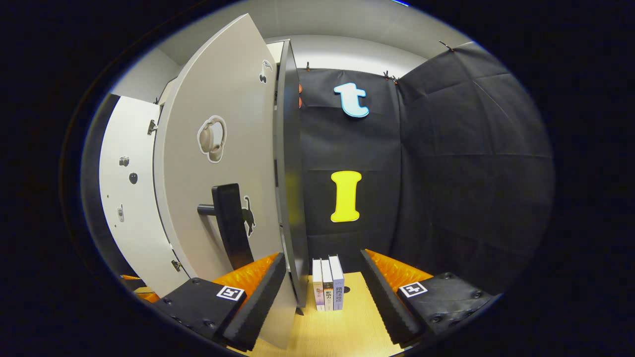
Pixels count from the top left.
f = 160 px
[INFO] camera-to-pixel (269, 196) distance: 28.6 cm
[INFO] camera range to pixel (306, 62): 75.1 cm
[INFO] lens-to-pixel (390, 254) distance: 86.7 cm
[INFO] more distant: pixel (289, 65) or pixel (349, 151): Pixel (349, 151)
